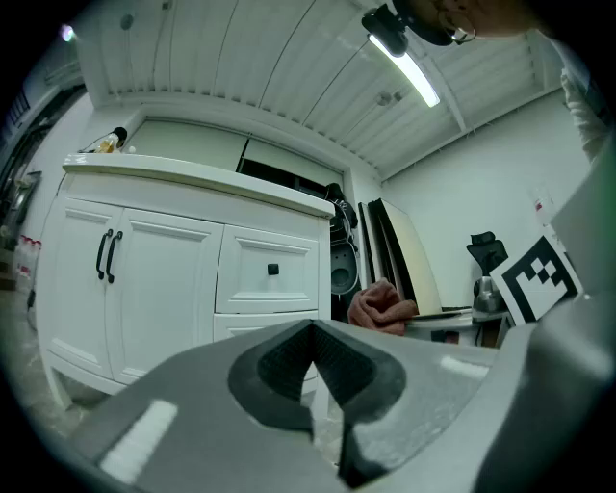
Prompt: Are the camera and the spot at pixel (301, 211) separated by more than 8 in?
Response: Yes

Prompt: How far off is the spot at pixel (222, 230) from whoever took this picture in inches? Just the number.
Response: 13.6

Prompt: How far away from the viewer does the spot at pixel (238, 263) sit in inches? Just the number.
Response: 13.8

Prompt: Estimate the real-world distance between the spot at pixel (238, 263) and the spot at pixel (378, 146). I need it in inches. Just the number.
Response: 118.1

